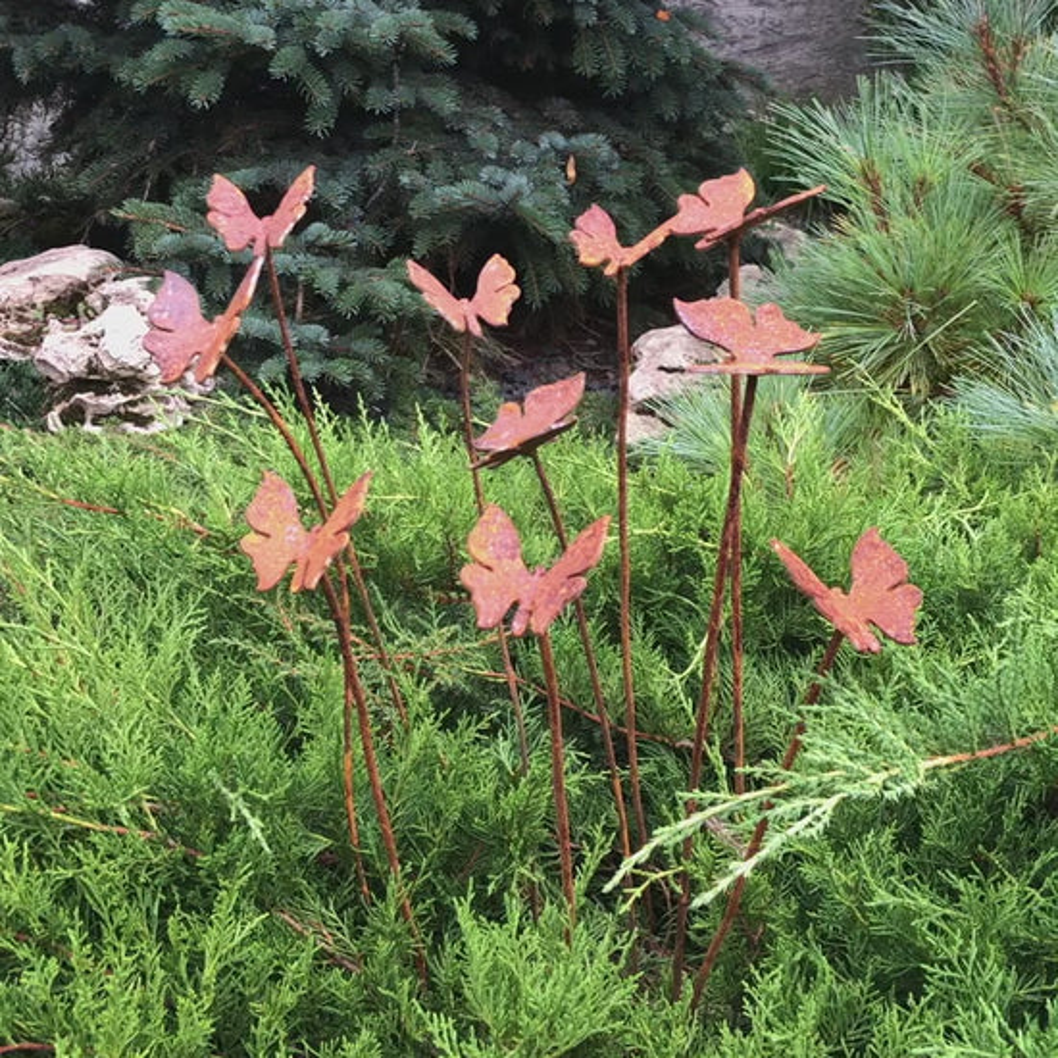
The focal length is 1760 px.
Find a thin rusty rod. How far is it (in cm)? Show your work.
Location: (712, 647)
Edges: (672, 993), (753, 376)
Apparent size = sqrt((753 - 672)^2 + (993 - 376)^2) = 622 px
True size: about 37.7 cm
Distance = focal length * true size / apparent size = 1760 * 37.7 / 622 = 106.7 cm
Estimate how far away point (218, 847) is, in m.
1.145
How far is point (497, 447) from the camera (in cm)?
98.8
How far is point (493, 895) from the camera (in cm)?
127.1
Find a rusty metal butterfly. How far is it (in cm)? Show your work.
Location: (522, 583)
Edges: (460, 579), (597, 564)
Apparent size = sqrt((597 - 460)^2 + (579 - 564)^2) = 138 px
True size: about 7.6 cm
Distance = focal length * true size / apparent size = 1760 * 7.6 / 138 = 96.9 cm
